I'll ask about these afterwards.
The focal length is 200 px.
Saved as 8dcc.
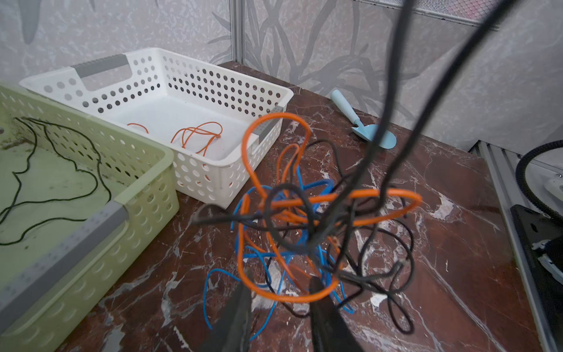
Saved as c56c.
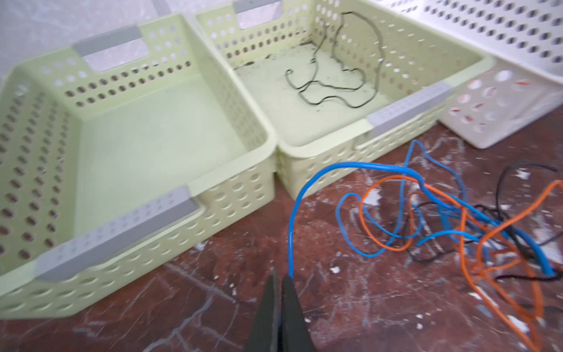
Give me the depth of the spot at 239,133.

24.5 centimetres

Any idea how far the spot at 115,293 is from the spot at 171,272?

4.6 centimetres

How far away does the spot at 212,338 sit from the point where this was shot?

14.7 centimetres

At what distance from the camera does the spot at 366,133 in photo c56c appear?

14.3 centimetres

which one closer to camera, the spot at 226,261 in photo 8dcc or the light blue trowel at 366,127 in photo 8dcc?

The spot at 226,261 in photo 8dcc

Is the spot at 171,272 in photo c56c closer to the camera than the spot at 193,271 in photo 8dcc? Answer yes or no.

Yes

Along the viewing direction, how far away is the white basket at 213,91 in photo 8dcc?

38.9 centimetres

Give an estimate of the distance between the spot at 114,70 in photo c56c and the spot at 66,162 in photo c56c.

13.6 centimetres

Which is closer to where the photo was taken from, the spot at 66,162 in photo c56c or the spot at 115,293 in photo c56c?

The spot at 115,293 in photo c56c

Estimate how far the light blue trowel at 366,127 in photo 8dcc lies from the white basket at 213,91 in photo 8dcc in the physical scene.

32.9 centimetres

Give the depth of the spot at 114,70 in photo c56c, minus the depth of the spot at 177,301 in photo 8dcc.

9.9 centimetres

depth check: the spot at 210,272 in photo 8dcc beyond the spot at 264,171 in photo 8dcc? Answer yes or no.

No

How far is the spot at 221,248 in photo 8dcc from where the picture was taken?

21.9 centimetres

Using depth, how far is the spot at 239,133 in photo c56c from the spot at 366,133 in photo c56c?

15.5 centimetres

